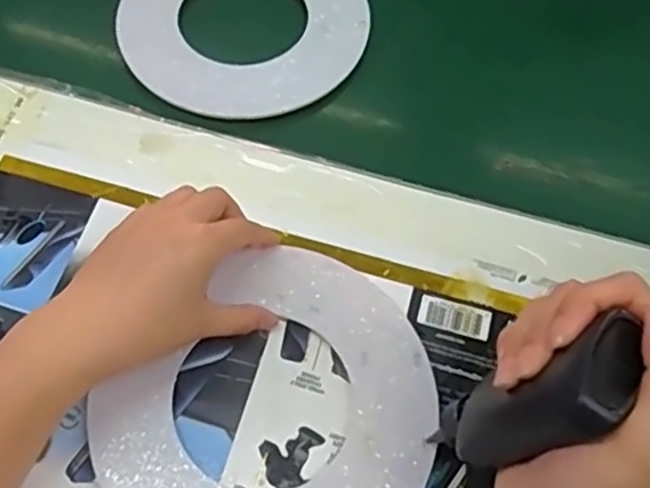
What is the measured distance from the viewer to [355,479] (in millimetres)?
386

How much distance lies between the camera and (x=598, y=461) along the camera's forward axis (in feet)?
0.858

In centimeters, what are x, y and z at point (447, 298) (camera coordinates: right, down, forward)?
(7.5, 3.4, 44.7)

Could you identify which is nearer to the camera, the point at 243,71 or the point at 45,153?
the point at 45,153

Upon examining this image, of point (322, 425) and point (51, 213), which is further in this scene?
point (51, 213)

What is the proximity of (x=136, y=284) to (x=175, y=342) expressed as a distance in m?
0.040

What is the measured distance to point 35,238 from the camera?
0.443 m

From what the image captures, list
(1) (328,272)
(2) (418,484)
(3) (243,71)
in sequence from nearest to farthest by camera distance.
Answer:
(2) (418,484), (1) (328,272), (3) (243,71)

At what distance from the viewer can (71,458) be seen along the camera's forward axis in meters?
0.383

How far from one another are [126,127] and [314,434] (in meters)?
0.250

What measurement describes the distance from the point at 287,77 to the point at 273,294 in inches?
7.27

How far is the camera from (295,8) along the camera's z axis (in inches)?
21.78

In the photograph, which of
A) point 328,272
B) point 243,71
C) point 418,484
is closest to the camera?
point 418,484

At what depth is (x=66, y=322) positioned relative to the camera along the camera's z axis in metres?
0.334

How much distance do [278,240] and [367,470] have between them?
0.493 ft

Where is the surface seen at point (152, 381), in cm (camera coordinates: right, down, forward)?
(-9.9, 7.8, 39.0)

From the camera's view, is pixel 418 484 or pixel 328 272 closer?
pixel 418 484

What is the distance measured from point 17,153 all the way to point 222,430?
0.245 m

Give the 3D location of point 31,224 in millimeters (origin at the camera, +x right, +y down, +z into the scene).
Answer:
(-195, -13, 444)

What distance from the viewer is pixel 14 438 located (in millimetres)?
325

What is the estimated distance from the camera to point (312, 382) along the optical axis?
415 mm

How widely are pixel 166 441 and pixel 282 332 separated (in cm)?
9.6

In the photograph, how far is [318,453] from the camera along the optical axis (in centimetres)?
39.5
